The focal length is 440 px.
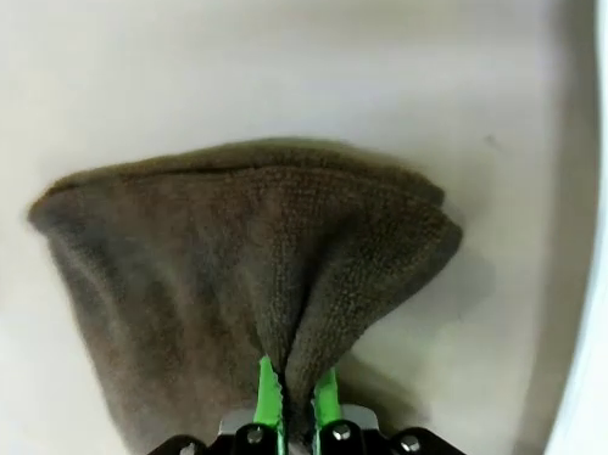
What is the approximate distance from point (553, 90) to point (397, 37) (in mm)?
53

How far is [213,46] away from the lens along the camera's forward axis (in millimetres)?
135

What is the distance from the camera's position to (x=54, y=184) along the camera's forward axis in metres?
0.16

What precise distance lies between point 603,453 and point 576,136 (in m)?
0.16

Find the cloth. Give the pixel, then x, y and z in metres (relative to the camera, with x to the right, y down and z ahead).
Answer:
(244, 258), at (-0.020, 0.010, 0.145)

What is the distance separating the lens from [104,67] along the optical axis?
0.14 meters

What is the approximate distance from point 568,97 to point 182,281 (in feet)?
0.49

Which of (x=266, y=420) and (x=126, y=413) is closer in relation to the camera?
(x=266, y=420)

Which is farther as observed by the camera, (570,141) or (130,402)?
(130,402)

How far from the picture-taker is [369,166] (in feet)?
0.45

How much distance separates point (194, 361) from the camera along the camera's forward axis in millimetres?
167

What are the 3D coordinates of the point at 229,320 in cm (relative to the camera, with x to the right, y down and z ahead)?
(-2.7, 3.3, 15.6)

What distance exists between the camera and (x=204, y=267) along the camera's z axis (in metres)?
0.15

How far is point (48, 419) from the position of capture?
22.9cm

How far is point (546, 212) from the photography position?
0.14m

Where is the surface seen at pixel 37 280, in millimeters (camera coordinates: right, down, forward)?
(-128, 24, 186)

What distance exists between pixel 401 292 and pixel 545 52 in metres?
0.09

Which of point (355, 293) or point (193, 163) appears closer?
point (355, 293)
